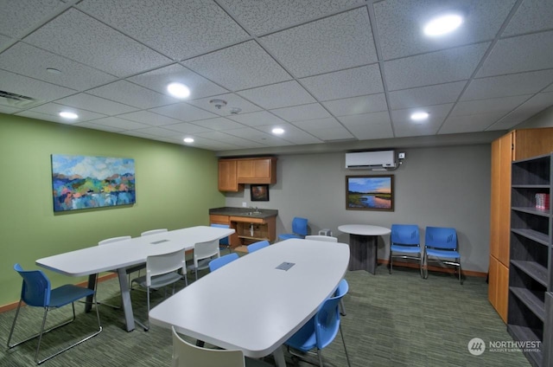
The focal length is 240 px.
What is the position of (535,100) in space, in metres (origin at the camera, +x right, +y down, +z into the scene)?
(2.64, -0.84, 2.42)

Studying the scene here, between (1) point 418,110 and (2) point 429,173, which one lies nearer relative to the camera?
(1) point 418,110

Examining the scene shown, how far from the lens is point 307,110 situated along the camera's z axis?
279 cm

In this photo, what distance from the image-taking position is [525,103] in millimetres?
2506

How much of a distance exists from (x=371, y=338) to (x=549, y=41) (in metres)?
2.77

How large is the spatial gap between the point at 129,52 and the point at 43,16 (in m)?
0.41

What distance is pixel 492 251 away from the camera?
3.07 m

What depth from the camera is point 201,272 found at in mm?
4383

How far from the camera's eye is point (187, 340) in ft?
8.16

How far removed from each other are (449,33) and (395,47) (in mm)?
275

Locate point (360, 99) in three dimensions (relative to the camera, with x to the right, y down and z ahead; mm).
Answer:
(867, -858, 2445)

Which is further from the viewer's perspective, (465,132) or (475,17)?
(465,132)

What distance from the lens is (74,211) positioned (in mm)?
3666

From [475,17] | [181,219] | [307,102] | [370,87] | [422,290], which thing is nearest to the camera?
[475,17]

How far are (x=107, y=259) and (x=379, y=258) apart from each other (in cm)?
466

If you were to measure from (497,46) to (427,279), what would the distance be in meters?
3.83

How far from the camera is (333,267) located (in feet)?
7.45

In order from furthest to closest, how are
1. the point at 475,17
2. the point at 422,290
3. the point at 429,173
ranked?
the point at 429,173 > the point at 422,290 > the point at 475,17

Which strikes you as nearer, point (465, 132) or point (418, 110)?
point (418, 110)

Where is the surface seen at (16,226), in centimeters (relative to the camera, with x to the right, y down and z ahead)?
(-340, 56, 311)

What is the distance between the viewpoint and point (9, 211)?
3.05 m

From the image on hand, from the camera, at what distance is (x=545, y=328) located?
6.10ft

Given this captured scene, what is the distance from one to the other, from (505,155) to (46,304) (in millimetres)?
5049
